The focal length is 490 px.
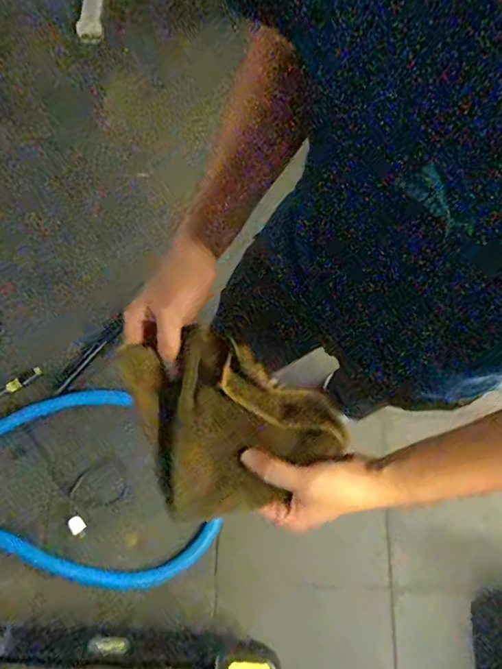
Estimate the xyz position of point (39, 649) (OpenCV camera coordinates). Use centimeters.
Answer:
(-51.0, 76.0, 119.0)

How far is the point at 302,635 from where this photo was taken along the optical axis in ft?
4.90

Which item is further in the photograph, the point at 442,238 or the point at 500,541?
the point at 500,541

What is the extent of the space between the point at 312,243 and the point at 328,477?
0.782ft

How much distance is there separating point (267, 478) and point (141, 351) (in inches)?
6.91

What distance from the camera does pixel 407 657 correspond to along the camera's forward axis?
1462 millimetres

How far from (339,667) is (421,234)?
4.765ft

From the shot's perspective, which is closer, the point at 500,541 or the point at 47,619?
the point at 47,619

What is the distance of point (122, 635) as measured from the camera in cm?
126.8

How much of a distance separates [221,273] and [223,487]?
21.3 centimetres

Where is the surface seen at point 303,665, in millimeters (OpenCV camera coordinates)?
(154, 974, 1452)

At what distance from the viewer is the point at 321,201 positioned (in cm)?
50.8

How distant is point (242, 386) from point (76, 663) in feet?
3.64

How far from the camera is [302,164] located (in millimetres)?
491

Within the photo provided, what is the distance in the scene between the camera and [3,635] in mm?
1168

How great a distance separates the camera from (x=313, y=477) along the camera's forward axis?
1.564 feet

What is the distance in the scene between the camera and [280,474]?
477 millimetres

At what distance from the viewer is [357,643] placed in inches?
58.65

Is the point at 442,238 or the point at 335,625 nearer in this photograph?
the point at 442,238

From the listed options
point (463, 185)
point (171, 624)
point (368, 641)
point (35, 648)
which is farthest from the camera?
point (368, 641)

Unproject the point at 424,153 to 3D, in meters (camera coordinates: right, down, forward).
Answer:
(0.170, -0.178, 0.485)

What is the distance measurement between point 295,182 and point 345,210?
6.1 centimetres

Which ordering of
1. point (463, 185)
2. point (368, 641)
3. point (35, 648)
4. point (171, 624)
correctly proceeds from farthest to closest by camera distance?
point (368, 641) > point (171, 624) > point (35, 648) > point (463, 185)
